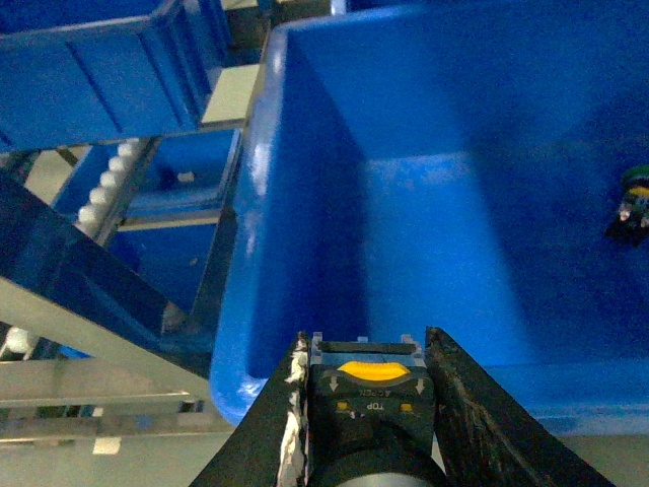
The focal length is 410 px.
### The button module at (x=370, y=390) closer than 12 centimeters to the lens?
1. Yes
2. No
1. Yes

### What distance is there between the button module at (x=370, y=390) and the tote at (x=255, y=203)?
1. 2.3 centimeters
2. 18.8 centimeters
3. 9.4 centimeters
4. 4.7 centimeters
2. 18.8 centimeters

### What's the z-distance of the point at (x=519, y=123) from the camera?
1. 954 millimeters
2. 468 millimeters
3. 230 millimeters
2. 468 millimeters

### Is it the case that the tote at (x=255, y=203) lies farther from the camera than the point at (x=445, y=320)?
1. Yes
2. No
2. No

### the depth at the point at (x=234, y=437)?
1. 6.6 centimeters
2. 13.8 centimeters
1. 6.6 centimeters

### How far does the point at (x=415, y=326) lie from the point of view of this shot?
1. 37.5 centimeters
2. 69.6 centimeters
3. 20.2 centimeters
1. 37.5 centimeters

